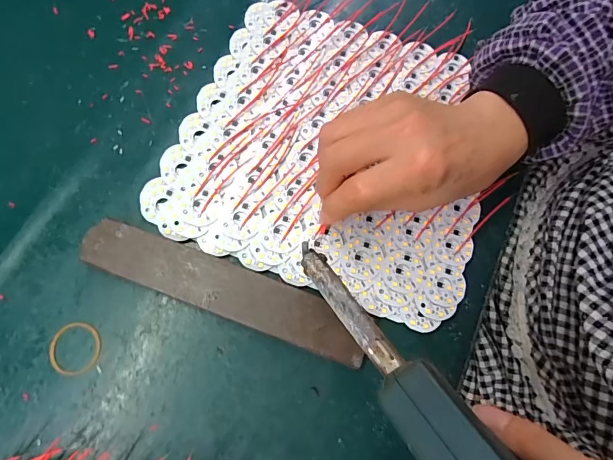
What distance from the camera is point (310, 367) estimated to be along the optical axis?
0.923ft

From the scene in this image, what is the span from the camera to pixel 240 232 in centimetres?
29.7

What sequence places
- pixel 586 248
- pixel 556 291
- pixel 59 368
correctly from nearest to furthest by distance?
pixel 59 368 < pixel 586 248 < pixel 556 291

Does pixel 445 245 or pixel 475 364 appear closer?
pixel 445 245

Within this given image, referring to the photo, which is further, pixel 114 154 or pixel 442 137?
pixel 114 154

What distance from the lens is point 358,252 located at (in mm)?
299

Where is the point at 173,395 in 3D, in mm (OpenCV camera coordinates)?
(-88, 109, 271)

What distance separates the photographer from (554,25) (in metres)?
0.28

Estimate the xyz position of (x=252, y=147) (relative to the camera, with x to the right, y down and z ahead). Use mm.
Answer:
(-41, -64, 317)

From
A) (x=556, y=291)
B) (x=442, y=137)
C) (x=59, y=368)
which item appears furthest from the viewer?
(x=556, y=291)

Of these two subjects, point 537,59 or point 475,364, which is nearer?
point 537,59

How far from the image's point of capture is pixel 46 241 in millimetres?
292

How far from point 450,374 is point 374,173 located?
0.15 m

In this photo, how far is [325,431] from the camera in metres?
0.27

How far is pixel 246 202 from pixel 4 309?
17.7 centimetres

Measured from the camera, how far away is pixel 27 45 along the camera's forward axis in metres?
0.33

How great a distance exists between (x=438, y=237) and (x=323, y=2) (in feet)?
0.76

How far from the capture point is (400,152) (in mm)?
235

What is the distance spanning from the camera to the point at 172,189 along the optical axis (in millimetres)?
307

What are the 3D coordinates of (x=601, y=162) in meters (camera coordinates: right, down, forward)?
(0.251, -0.058, 0.350)

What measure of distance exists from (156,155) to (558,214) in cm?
33.1

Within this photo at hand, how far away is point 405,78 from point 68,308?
309 mm

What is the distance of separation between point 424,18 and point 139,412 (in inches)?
15.28
